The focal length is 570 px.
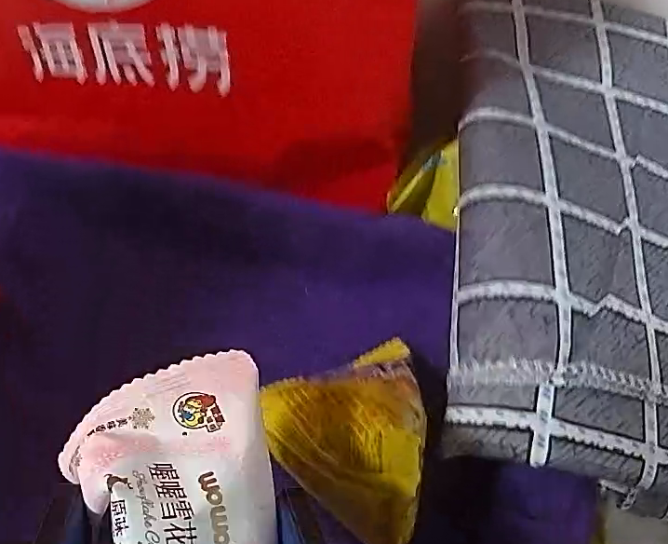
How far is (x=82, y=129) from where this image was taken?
238 millimetres

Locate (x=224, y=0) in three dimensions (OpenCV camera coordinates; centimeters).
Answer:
(-3.2, -9.4, 18.0)

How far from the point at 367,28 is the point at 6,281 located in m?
0.19

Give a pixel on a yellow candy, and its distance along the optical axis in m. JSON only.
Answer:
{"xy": [341, 449], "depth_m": 0.158}

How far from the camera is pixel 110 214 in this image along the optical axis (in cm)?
24.5

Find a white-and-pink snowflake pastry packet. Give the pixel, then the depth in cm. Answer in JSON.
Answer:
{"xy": [180, 514], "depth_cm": 9.5}

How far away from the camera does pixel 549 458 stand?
15.7 cm

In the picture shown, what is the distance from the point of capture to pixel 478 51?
9.65 inches

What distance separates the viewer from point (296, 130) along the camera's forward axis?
0.22 metres

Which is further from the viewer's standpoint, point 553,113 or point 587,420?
point 553,113

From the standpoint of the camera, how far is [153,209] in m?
0.24

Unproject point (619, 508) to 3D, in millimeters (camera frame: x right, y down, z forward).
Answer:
(118, 84, 192)

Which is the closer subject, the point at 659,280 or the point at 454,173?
the point at 659,280

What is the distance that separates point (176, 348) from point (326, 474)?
8.8 cm

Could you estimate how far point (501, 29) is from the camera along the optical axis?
0.25m

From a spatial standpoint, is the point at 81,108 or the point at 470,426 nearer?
the point at 470,426

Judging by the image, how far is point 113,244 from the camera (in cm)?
24.5

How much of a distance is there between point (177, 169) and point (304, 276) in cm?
7.5

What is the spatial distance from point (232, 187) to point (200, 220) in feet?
0.07
